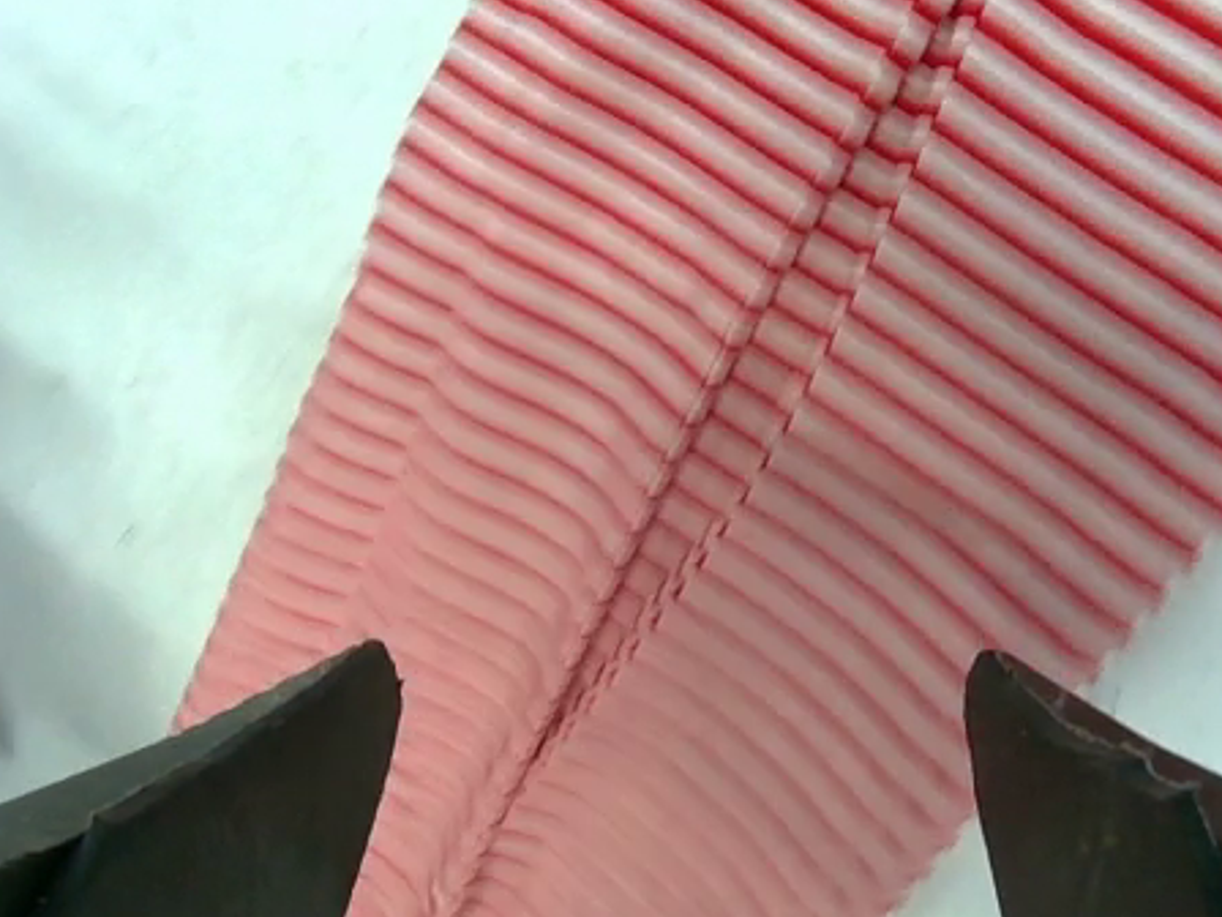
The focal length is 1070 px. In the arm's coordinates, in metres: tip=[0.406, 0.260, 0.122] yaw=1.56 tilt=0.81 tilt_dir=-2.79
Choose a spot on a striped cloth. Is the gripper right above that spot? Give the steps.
Striped cloth: at (866, 268)
Going straight down, the gripper lands at: (837, 582)
Gap right in the image ≈ 0.005 m
Gap up in the image ≈ 0.064 m
Image right, in the arm's axes = (cos(yaw), sin(yaw)) = (cos(1.56), sin(1.56)) = (0.011, 1.000)
Image up, in the arm's axes = (-sin(yaw), cos(yaw)) = (-1.000, 0.011)
Move = gap right × image right + gap up × image up = 0.005 × (0.011, 1.000) + 0.064 × (-1.000, 0.011) = (-0.064, 0.006) m
Goal = tip + move = (0.406, 0.260) + (-0.064, 0.006) = (0.342, 0.266) m
Length of the move = √((-0.064)² + 0.006²) = 0.064 m
Lined up (within 0.02 m)? 0.064 ≥ 0.02, so no
